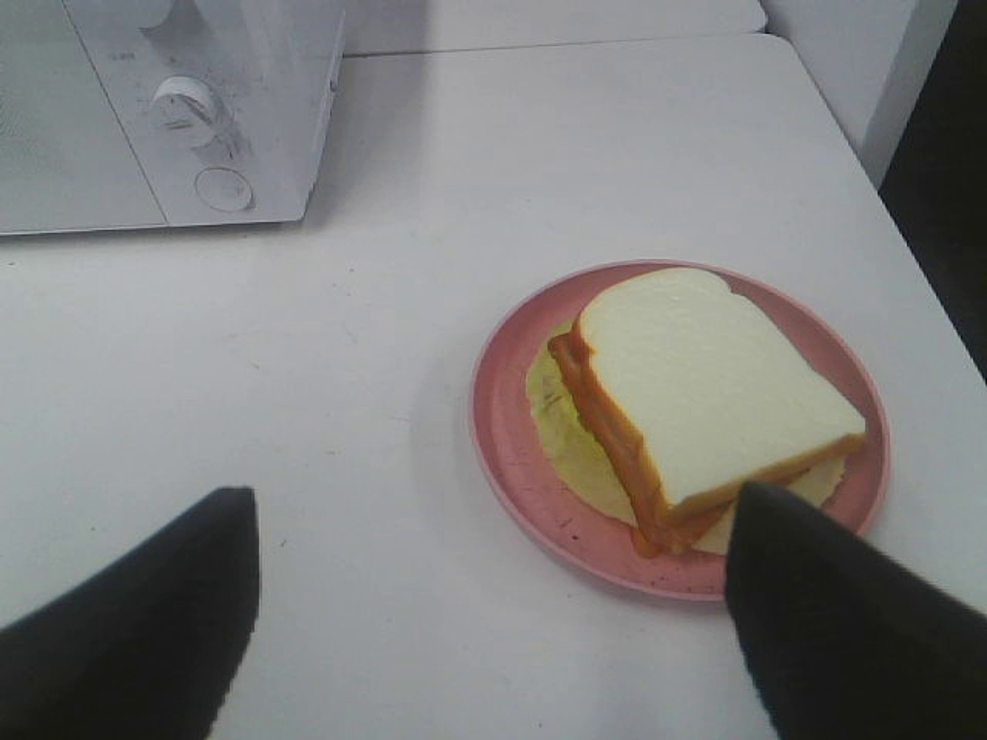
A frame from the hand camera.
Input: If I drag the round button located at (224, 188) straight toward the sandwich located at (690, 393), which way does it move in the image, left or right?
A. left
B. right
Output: B
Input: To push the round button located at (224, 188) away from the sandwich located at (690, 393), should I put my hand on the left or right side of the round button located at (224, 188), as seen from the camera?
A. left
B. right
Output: B
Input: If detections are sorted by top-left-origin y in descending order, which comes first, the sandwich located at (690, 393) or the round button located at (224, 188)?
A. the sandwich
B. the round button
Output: A
